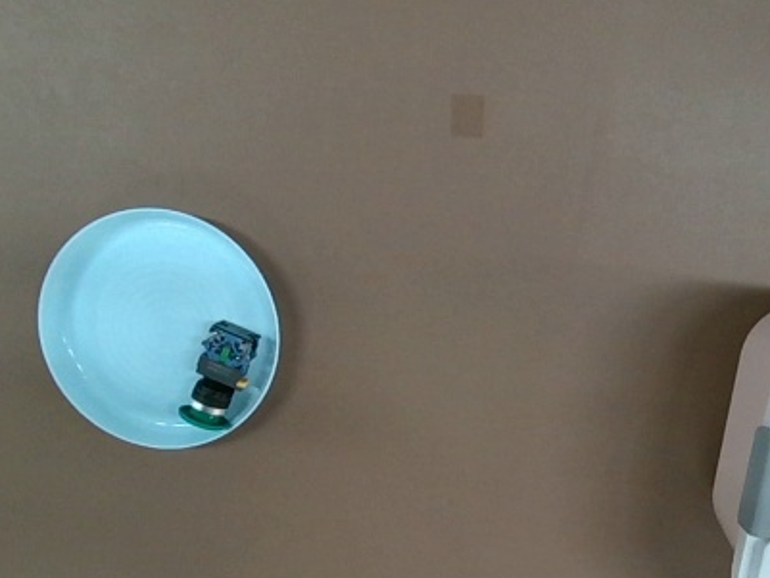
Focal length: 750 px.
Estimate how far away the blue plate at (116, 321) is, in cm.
56.2
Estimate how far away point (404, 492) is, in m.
0.598
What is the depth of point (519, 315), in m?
0.564
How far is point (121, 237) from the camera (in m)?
0.552
